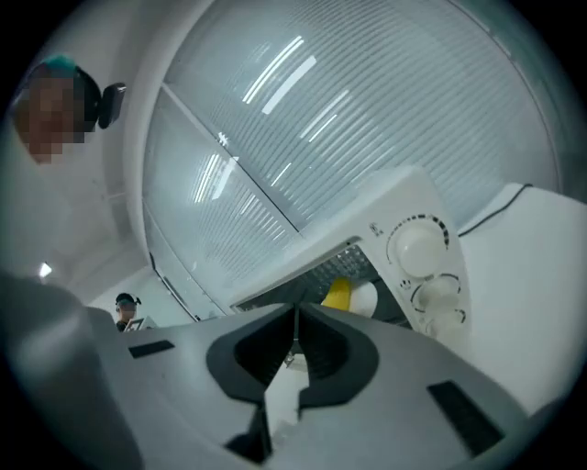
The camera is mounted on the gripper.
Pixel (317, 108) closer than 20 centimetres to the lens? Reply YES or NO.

NO

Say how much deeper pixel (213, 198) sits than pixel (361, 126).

The gap is 28 centimetres.

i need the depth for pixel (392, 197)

About 8 centimetres.

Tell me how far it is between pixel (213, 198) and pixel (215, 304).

It's about 97 centimetres.

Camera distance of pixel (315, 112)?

I'd say 30 centimetres.

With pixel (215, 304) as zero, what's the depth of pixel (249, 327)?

I'd say -98 centimetres.

